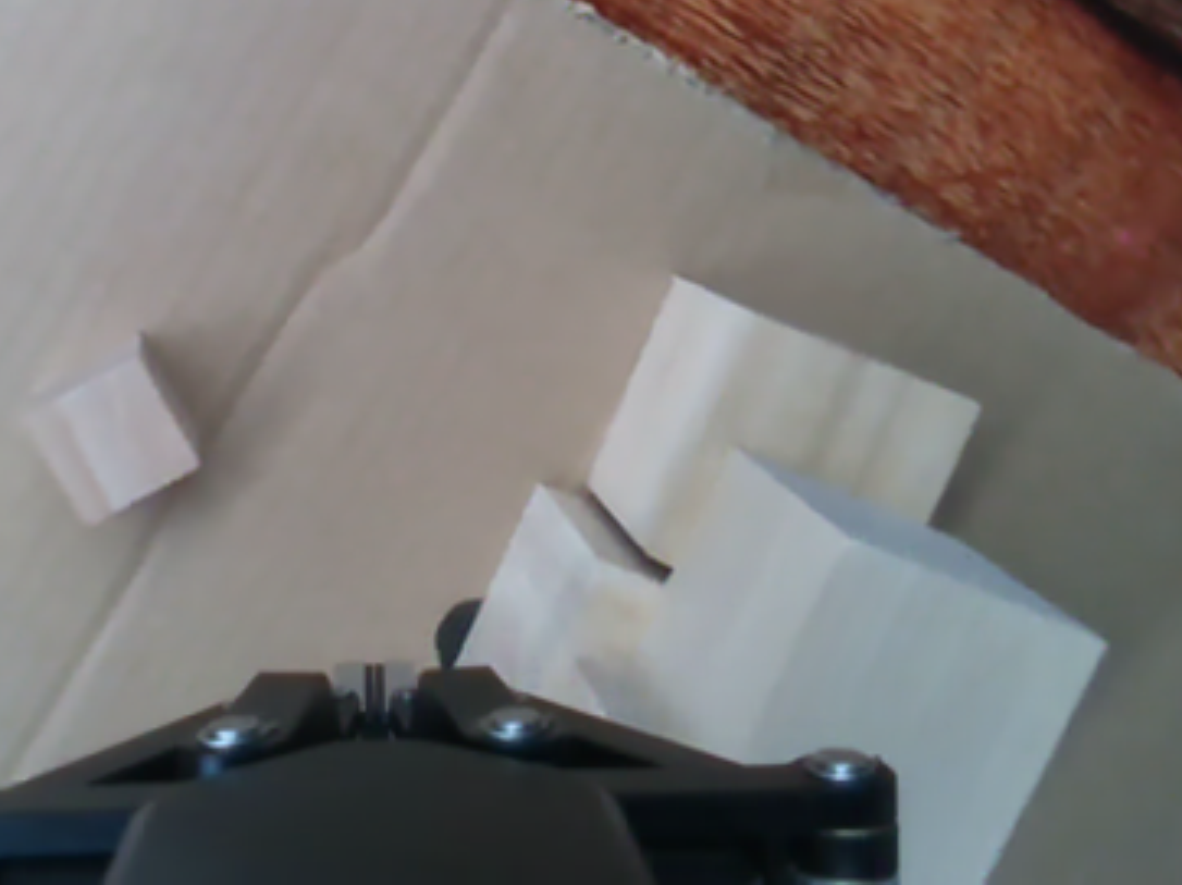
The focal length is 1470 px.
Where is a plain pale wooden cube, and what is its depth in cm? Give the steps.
Pixel: (106, 422)
Edge pixels: (49, 467), (173, 401)
Span in the image = √((173 − 49)² + (467 − 401)²) = 140 px
Physical span ≈ 3.2 cm
Distance = focal length × physical span / span in the image = 1470 × 3.2 / 140 = 33.6 cm
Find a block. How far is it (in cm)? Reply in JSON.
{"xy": [844, 635], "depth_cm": 27.8}
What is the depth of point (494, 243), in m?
0.38
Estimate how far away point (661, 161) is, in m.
0.38
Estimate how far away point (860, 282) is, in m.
0.40
